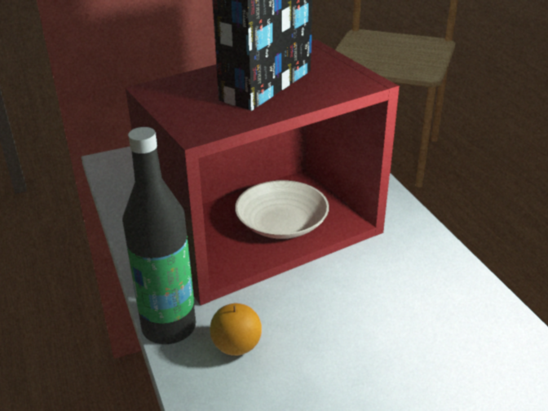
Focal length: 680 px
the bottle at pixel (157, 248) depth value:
0.8 m
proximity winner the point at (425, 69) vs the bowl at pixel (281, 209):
The bowl at pixel (281, 209)
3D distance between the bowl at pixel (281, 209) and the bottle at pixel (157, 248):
0.3 m
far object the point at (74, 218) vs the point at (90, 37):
The point at (74, 218)
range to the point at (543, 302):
2.2 m
